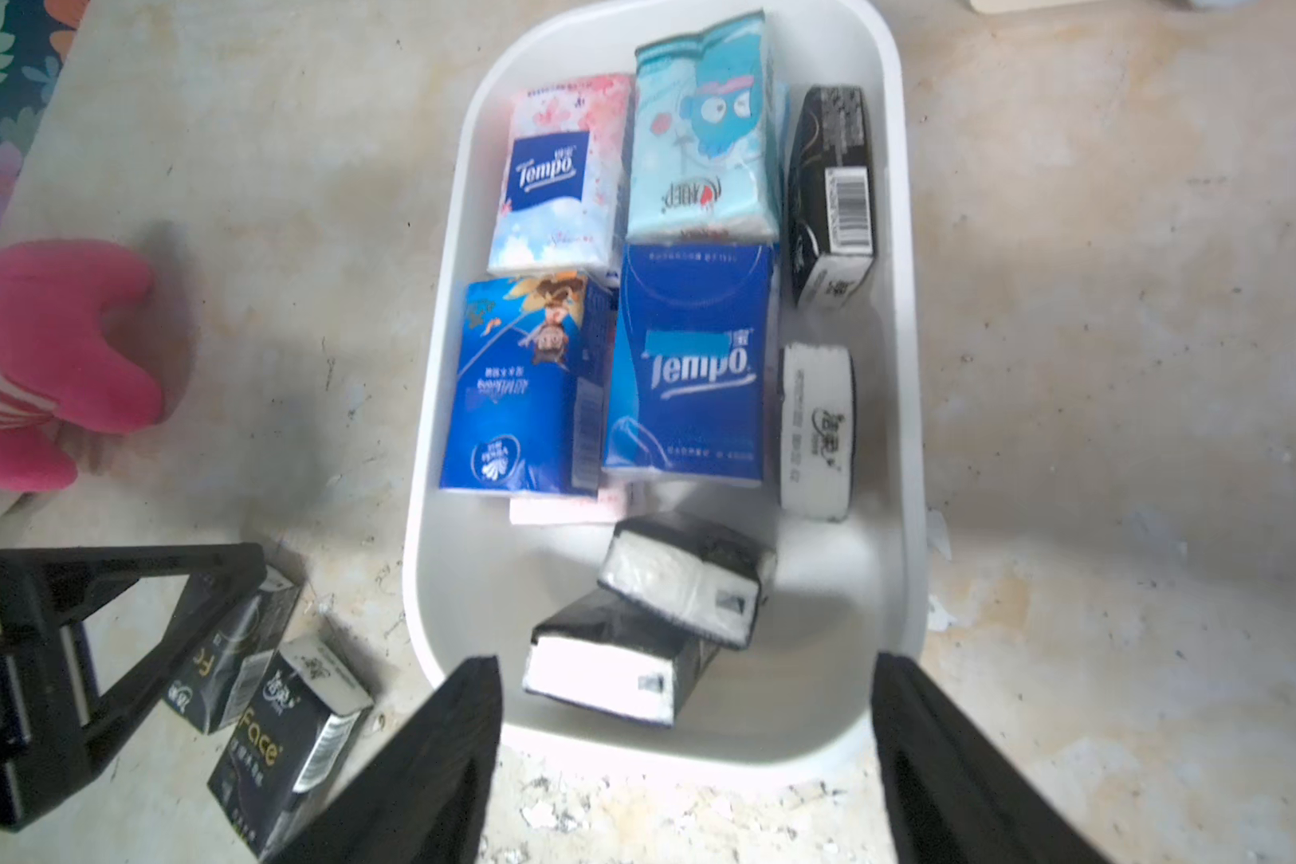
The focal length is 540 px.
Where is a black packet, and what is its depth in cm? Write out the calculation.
Pixel: (303, 710)
Edges: (237, 722), (332, 769)
Size in the image = √((332 − 237)² + (769 − 722)²) = 106 px
Actual size ≈ 4.7 cm
Depth = focal length × actual size / size in the image = 540 × 4.7 / 106 = 23.9 cm
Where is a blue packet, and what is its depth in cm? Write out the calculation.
Pixel: (526, 422)
Edges: (518, 492), (537, 275)
Size in the image = √((537 − 518)² + (492 − 275)²) = 218 px
Actual size ≈ 7.0 cm
Depth = focal length × actual size / size in the image = 540 × 7.0 / 218 = 17.3 cm
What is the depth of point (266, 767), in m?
0.22
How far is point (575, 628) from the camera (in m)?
0.16
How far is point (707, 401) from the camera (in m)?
0.17
